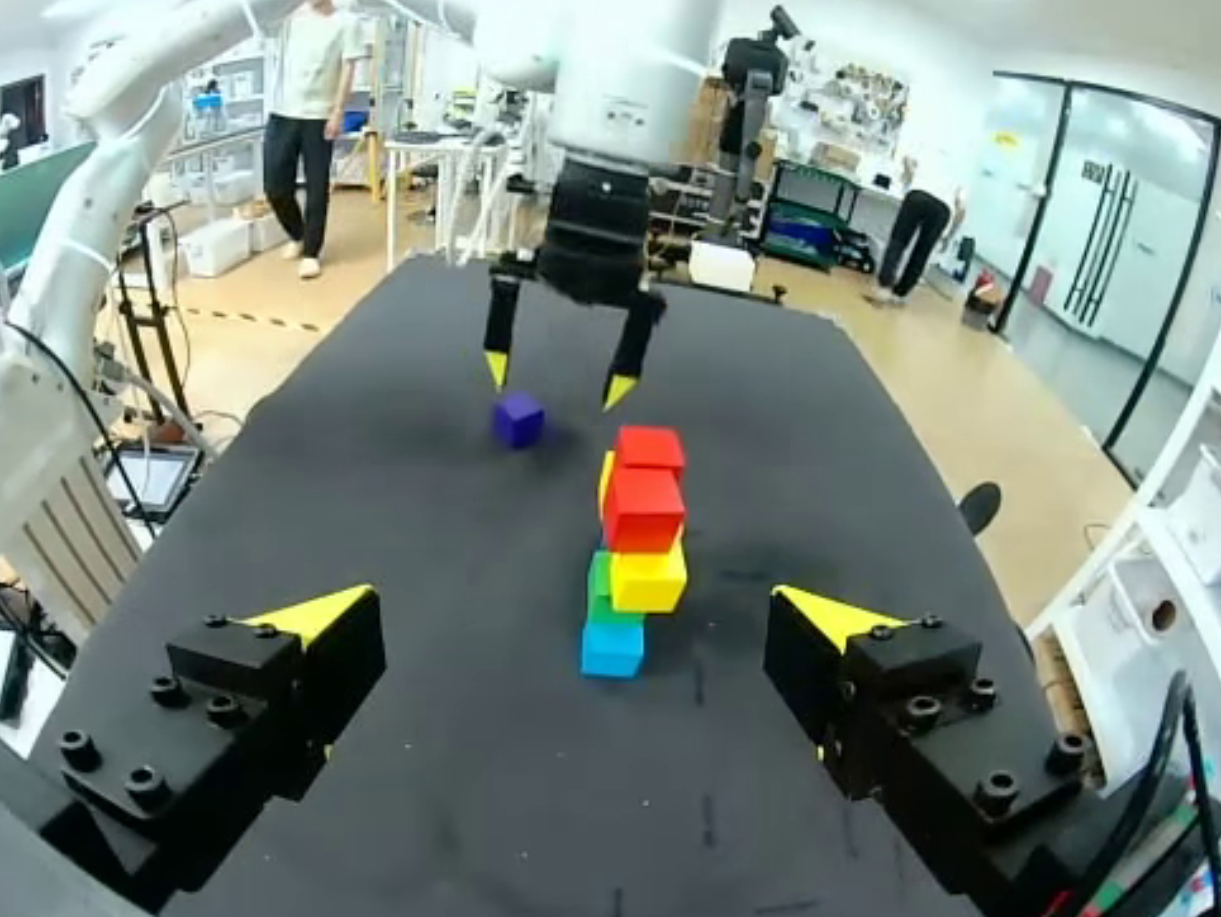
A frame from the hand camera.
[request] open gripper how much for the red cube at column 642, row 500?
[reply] 0.035 m
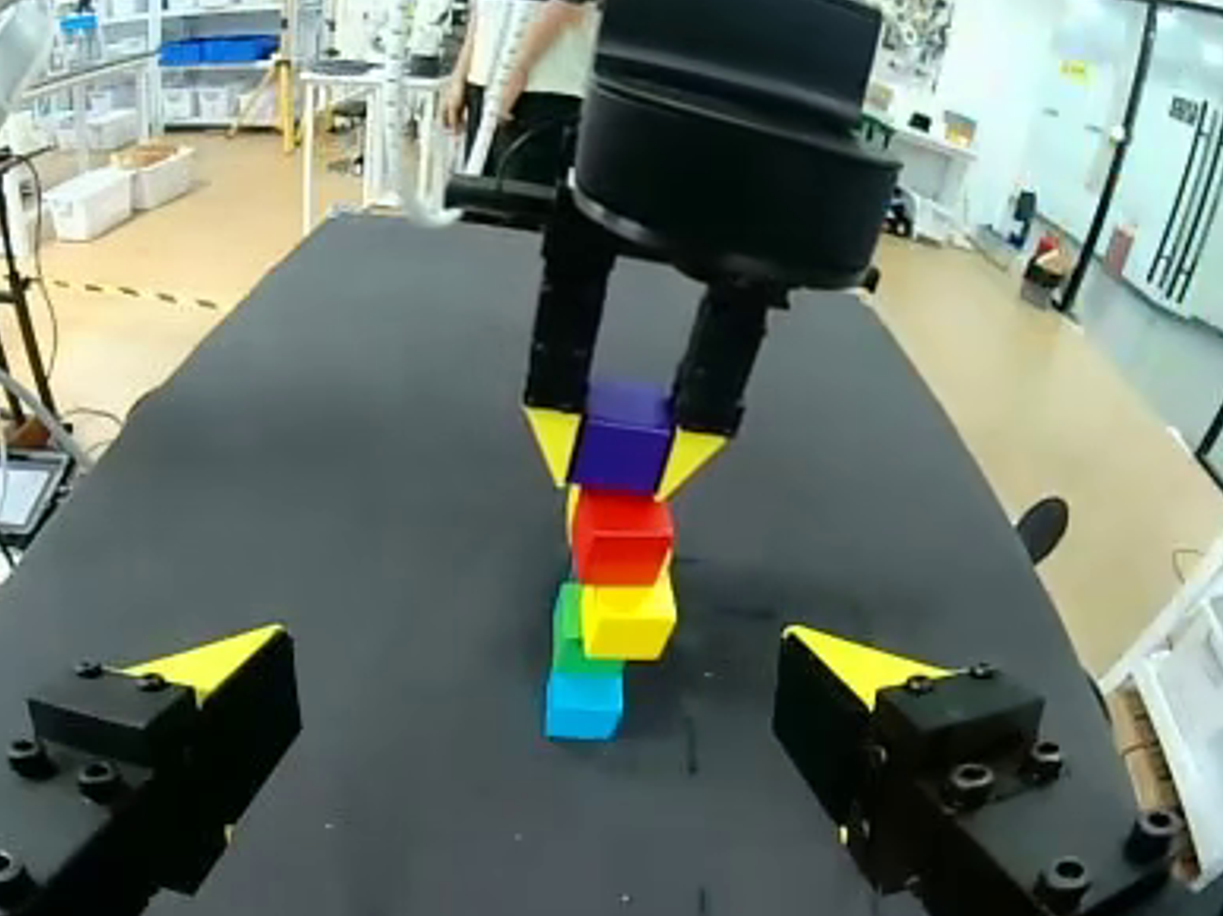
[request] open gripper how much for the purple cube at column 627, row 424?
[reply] 0.031 m
